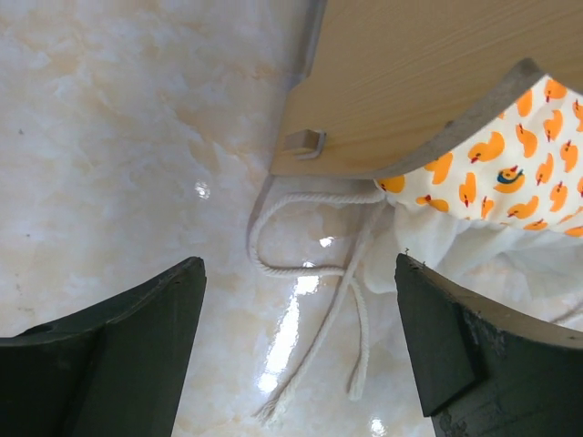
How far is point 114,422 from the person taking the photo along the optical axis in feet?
0.262

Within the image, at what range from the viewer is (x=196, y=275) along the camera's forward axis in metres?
0.137

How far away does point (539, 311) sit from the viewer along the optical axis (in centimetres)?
37.1

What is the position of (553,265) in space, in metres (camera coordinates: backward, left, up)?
(-0.276, -0.202, -0.036)

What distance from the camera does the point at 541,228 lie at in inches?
7.92

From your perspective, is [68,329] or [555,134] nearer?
[68,329]

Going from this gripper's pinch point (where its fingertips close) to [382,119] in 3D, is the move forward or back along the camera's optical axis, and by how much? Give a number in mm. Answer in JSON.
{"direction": "back", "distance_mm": 21}

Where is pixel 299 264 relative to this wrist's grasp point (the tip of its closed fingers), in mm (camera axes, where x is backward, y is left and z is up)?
(-130, -1, -16)

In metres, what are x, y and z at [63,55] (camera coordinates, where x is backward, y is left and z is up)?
(-0.213, 0.141, 0.100)

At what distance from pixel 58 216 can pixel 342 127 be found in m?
0.185

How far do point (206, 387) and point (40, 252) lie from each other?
147 mm

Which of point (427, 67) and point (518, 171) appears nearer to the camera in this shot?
point (427, 67)

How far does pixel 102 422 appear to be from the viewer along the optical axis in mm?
76

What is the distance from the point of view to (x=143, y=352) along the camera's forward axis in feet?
0.301

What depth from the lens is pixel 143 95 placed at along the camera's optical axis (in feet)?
0.756

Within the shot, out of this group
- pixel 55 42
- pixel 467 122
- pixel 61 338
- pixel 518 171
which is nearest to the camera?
pixel 61 338

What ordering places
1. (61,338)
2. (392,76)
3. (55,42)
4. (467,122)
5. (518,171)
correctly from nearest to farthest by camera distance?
(61,338) → (467,122) → (392,76) → (518,171) → (55,42)

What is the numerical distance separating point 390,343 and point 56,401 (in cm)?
29.4

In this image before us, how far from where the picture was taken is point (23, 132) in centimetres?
21.1

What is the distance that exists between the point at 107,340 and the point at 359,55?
0.475ft

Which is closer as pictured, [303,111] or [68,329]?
[68,329]

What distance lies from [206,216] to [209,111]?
73 millimetres

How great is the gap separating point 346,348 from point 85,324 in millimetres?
256

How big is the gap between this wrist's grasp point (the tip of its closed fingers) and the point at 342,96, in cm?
8.1

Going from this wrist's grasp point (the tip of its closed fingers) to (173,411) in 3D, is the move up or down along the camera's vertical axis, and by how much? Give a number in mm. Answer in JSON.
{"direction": "down", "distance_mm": 43}

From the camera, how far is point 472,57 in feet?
0.300

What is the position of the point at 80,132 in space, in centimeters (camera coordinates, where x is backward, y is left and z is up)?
(-22.1, 13.5, 5.4)
